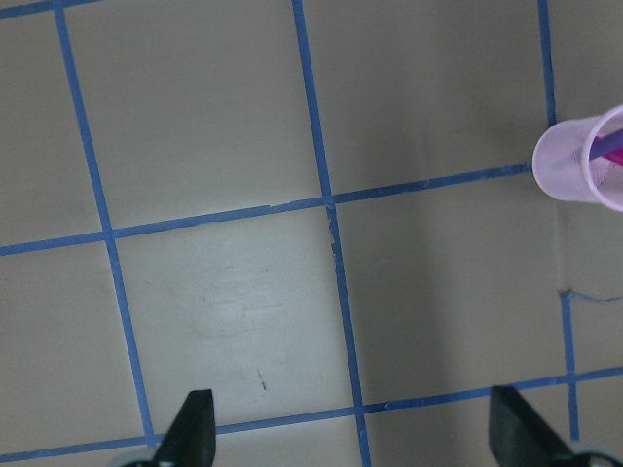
depth of pixel x=540, y=265 = 19.3 in.
camera range to pixel x=597, y=95 = 18.4 in.
straight-line distance pixel x=405, y=171 to pixel x=540, y=265 = 7.1 in.
measured depth of pixel x=173, y=52 = 18.2 in.
